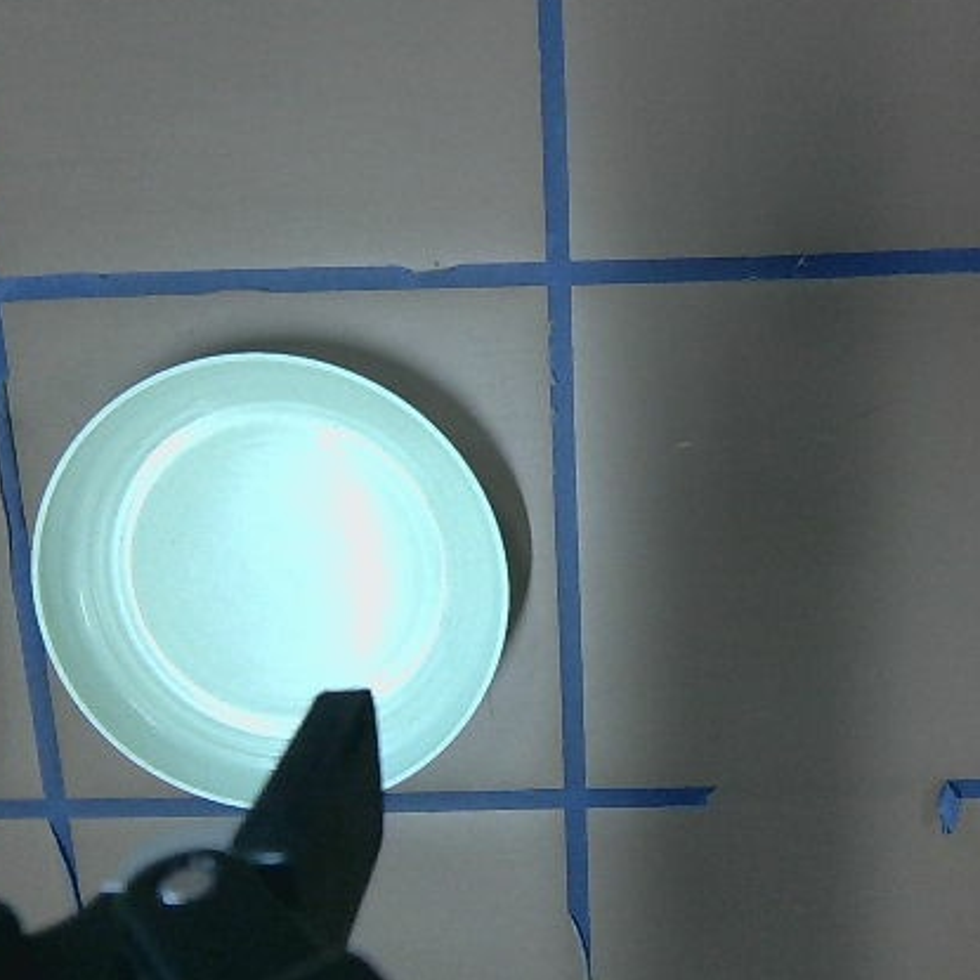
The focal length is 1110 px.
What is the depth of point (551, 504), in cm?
47.2
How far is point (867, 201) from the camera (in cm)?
44.5
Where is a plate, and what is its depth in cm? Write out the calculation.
Position in the image: (265, 537)
Endpoints: (37, 606), (501, 544)
Size in the image = sqrt((501 - 37)**2 + (606 - 544)**2) = 468 px
Physical size ~ 19.5 cm
Distance = focal length * physical size / size in the image = 1110 * 19.5 / 468 = 46.2 cm
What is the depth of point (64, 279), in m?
0.453
